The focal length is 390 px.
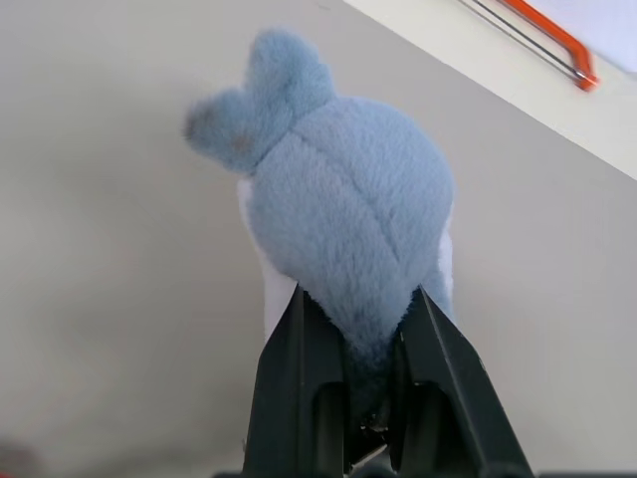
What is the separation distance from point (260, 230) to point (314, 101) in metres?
0.029

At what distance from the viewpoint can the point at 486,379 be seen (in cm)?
6.3

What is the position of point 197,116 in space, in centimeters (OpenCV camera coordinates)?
(-2.3, -2.4, 7.7)

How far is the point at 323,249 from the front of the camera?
0.220 feet

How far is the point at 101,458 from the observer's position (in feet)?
0.377

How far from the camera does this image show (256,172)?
78 mm

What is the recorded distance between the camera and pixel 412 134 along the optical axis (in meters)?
0.078

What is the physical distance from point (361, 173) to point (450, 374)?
0.121 ft

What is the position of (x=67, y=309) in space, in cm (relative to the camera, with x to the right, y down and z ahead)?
(-8.1, 2.3, 12.7)

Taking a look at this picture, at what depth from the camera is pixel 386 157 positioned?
0.073m

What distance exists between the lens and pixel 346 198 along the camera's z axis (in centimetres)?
6.8

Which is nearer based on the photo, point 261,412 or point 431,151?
point 261,412

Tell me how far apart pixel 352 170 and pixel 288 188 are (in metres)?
0.012

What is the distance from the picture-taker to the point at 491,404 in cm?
6.1

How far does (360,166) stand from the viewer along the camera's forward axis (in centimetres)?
7.1

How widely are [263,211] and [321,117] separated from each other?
0.074ft

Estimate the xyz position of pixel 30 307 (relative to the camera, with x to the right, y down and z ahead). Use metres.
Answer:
(-0.091, 0.022, 0.124)

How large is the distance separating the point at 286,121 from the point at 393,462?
0.067 m
